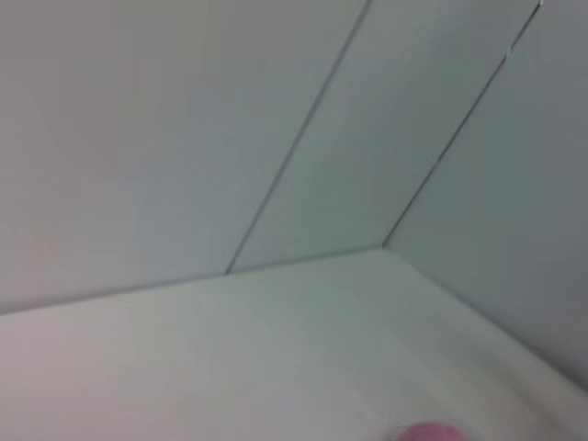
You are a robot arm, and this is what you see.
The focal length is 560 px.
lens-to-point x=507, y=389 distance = 0.666m
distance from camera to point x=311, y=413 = 0.456m
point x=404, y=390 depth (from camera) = 0.556m
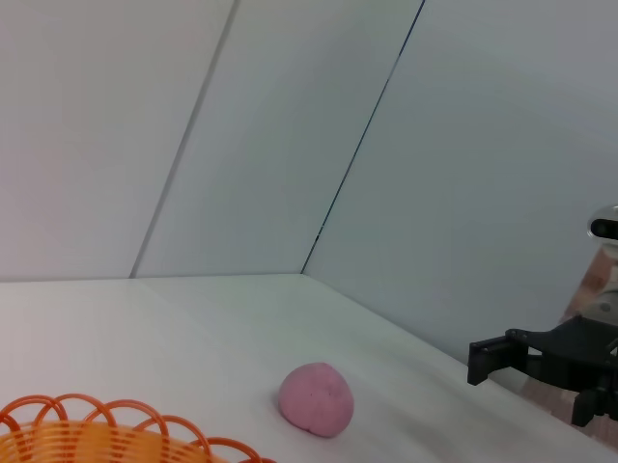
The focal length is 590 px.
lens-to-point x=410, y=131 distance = 0.923m
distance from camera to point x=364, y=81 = 0.883m
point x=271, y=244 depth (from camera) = 0.881m
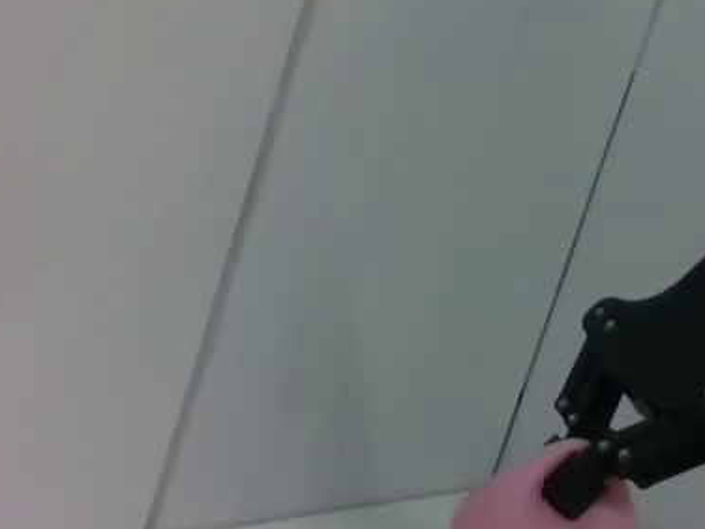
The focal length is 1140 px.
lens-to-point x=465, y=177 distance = 0.741m
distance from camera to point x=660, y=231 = 0.867m
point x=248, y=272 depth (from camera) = 0.601m
